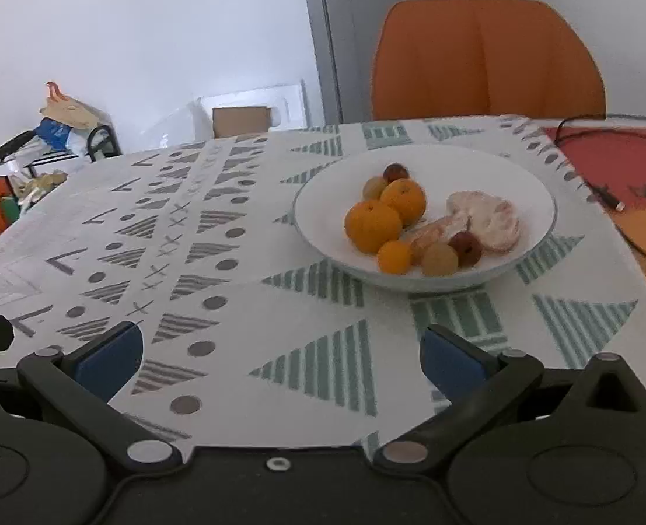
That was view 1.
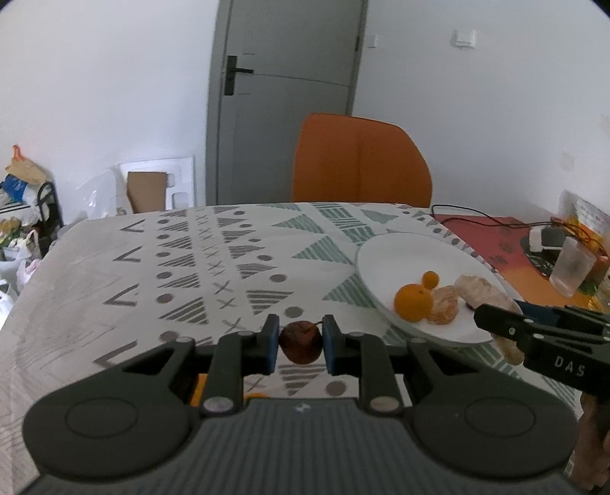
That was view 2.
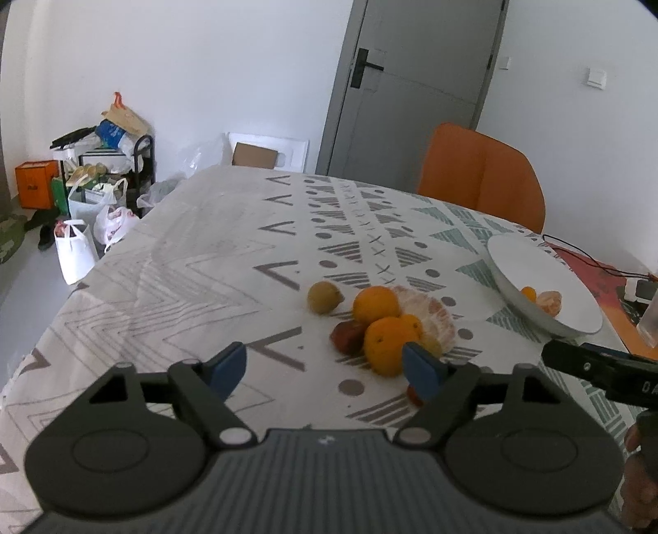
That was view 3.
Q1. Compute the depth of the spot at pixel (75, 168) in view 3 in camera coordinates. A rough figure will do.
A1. Estimated at 132cm.

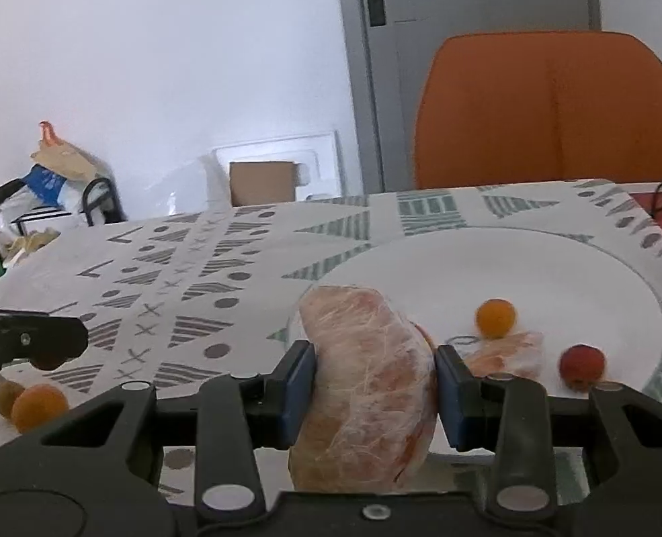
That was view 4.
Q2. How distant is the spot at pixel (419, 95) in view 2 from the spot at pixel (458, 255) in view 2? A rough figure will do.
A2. Looks like 108cm.

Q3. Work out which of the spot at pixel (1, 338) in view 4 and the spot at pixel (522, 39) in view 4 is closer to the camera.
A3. That's the spot at pixel (1, 338) in view 4.

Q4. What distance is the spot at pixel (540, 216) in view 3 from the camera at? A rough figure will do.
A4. 78cm.

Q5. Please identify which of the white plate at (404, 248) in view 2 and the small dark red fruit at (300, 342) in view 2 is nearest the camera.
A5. I'd say the small dark red fruit.

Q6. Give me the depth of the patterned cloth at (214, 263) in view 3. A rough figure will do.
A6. It's roughly 28cm from the lens.

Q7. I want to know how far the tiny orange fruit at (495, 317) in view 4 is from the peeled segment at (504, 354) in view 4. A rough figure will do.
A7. 4cm or so.

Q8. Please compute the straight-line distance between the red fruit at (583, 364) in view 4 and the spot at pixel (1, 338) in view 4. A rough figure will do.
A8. It comes to 25cm.

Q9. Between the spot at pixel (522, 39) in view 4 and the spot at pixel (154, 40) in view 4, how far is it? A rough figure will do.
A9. Approximately 141cm.

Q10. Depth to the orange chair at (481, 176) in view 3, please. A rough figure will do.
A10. About 81cm from the camera.

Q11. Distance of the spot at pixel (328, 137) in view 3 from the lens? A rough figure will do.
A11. Its depth is about 159cm.

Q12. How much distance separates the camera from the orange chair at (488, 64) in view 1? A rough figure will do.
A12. The orange chair at (488, 64) in view 1 sits about 76cm away.

